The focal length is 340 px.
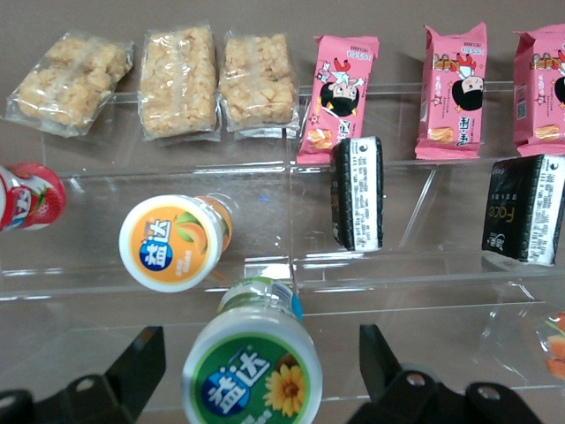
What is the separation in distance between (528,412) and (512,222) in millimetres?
186

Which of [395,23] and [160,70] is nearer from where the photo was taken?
[160,70]

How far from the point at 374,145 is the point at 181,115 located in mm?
176

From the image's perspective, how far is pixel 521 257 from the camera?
0.744ft

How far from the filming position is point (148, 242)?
0.18 metres

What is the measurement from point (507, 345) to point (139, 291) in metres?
0.40

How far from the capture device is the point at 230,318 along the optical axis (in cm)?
13.4

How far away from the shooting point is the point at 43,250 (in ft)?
1.15

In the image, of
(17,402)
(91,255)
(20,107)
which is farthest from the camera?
(91,255)

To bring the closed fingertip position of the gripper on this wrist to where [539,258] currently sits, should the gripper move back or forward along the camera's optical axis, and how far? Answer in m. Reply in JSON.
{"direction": "forward", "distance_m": 0.068}

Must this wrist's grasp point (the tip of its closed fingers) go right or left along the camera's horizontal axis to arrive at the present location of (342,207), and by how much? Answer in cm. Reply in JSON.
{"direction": "right", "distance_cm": 4.7}

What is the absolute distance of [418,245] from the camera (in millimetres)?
365

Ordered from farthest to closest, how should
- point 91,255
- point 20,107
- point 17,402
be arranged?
1. point 91,255
2. point 20,107
3. point 17,402

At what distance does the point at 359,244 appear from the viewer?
8.67 inches

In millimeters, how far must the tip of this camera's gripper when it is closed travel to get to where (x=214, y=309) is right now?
220

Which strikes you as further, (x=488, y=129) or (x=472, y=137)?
(x=488, y=129)

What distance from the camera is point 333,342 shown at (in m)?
0.37

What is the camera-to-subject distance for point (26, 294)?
34.8 centimetres

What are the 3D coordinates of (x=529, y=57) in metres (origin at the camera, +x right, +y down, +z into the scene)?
(0.218, -0.139, 0.303)

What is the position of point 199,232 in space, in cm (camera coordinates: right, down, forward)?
(-4.8, 1.1, 18.7)

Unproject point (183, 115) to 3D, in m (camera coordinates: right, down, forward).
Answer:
(-0.091, -0.086, 0.299)

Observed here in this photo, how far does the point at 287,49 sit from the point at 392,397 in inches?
12.45

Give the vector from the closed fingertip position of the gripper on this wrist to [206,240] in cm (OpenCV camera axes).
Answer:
(-3.4, -3.8, 3.3)

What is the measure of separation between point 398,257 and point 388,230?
32mm

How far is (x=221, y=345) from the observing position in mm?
128

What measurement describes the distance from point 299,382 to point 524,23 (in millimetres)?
435

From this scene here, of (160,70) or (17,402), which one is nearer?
(17,402)
